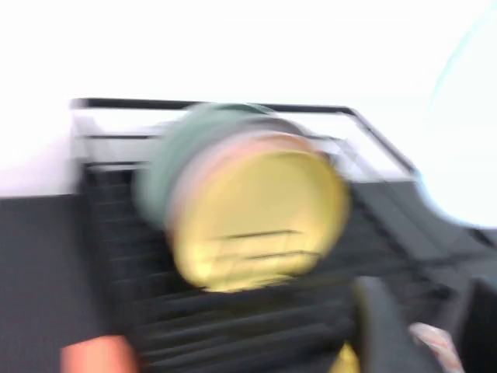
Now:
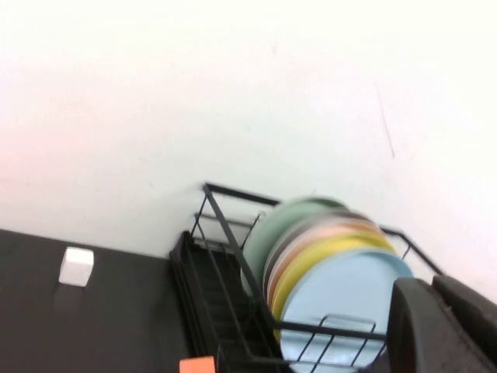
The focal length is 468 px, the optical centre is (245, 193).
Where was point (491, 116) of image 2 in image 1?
out of view
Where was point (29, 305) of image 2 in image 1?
out of view
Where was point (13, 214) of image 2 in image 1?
out of view
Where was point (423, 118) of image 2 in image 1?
out of view
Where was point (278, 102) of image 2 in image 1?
out of view
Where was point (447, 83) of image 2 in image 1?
out of view
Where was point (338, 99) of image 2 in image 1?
out of view
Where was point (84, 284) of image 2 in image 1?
out of view
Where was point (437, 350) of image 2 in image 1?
on the gripper
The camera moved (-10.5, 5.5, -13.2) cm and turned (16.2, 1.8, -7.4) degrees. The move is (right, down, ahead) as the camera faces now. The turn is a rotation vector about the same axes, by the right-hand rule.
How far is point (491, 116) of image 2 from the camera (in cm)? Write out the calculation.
Same point in image 1: out of view, so can't triangulate
Depth by eye: about 84.6 cm
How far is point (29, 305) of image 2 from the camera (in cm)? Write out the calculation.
Same point in image 1: out of view, so can't triangulate
Depth by eye: about 54.4 cm
